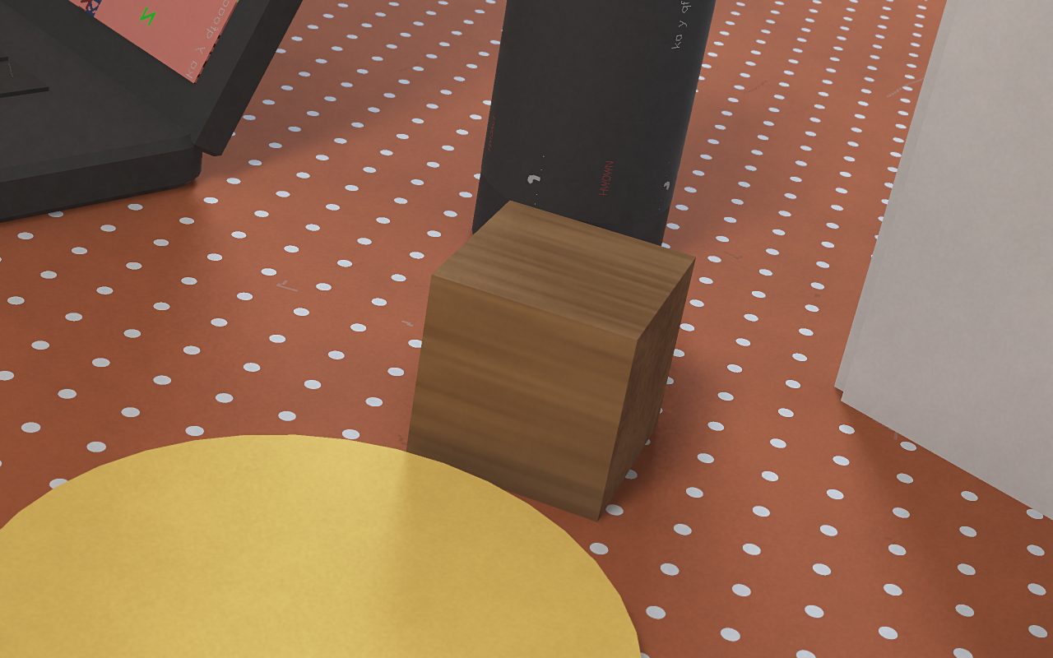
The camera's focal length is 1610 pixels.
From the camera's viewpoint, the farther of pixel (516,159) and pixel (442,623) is pixel (516,159).
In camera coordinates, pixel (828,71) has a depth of 490 millimeters.
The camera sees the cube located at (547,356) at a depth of 256 millimeters.
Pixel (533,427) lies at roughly 262 millimeters from the camera.
